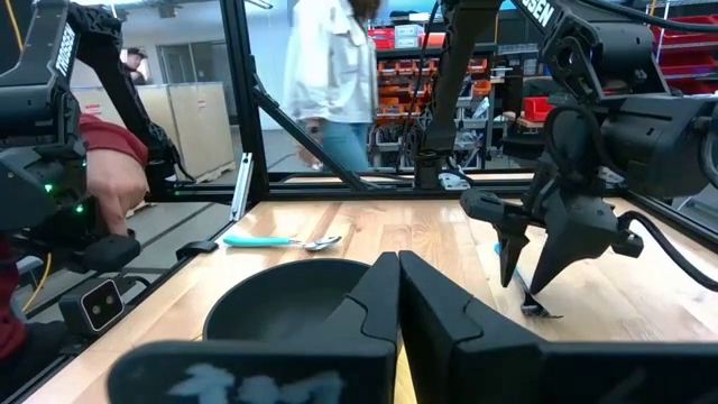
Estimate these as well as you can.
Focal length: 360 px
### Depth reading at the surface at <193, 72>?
Somewhere near 455 cm.

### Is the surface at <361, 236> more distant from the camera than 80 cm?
no

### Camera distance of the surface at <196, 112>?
Depth: 381 cm.

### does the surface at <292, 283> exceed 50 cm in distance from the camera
no

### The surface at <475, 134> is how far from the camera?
Estimated at 265 cm.

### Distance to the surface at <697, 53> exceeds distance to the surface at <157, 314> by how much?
By about 306 cm.

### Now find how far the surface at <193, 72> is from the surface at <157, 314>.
488 cm or so.

